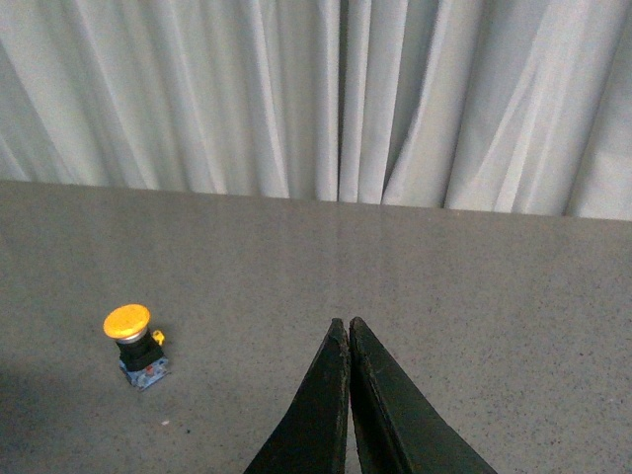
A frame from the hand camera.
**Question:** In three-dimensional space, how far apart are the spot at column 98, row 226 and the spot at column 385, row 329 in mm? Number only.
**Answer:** 495

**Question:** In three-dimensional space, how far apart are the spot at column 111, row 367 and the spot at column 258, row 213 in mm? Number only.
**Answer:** 341

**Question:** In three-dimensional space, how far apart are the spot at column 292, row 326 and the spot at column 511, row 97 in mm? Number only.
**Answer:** 403

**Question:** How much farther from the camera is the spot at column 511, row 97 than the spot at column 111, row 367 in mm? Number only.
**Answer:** 114

